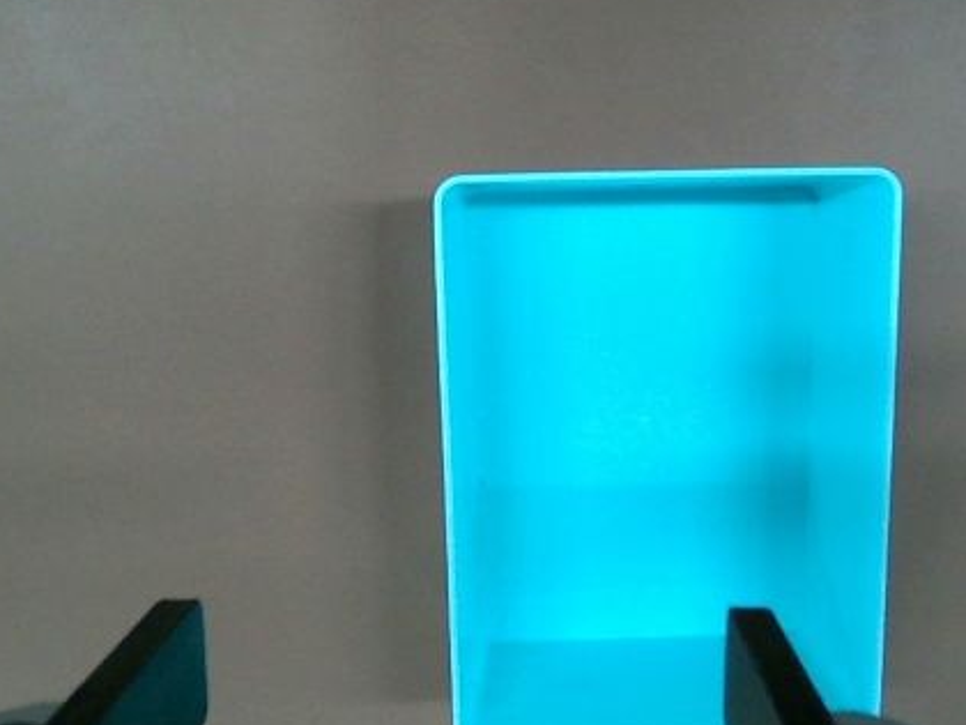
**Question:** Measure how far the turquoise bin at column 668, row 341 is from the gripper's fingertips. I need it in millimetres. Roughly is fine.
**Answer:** ~405 mm

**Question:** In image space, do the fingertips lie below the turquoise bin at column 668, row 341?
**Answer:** yes

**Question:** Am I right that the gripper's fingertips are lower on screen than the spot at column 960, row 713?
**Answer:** no

